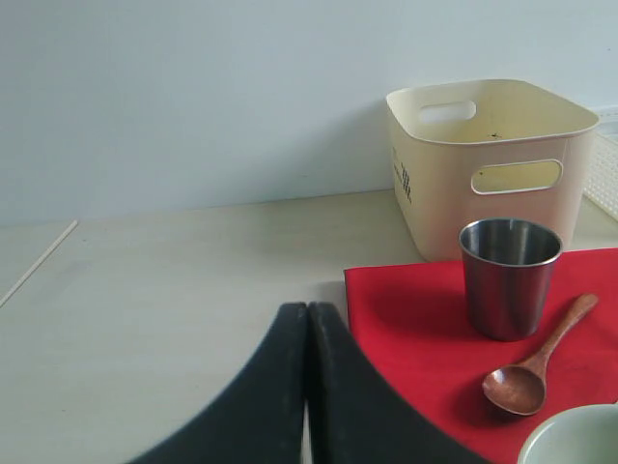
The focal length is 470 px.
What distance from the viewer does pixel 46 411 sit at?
0.379 m

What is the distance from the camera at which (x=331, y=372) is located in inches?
3.28

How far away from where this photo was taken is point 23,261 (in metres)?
0.608

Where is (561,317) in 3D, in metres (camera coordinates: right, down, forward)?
(0.206, 0.087, 0.389)

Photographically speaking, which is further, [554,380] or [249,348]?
[249,348]

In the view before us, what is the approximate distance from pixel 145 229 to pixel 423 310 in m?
0.405

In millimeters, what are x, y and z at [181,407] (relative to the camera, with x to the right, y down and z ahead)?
(-97, 151, 369)

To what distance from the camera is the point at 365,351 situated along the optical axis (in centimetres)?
38.3

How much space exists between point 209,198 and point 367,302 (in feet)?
1.099

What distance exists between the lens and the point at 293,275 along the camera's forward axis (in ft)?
1.692

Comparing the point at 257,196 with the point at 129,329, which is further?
the point at 257,196

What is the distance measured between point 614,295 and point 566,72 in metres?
0.326

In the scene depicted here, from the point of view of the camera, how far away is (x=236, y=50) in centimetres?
59.0

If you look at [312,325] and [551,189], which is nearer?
[312,325]

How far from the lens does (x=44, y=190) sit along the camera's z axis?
2.229 ft

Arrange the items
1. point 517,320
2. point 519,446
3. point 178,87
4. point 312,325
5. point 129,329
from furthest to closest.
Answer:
point 178,87
point 129,329
point 517,320
point 519,446
point 312,325

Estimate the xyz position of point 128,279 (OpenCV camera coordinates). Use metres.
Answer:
(-0.203, 0.079, 0.543)

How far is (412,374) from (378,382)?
298 mm

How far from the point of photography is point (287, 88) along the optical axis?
61.3 cm

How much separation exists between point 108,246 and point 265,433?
0.611 metres

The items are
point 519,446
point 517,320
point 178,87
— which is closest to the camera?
point 519,446

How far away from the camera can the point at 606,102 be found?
2.065 feet

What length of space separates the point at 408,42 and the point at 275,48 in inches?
6.47
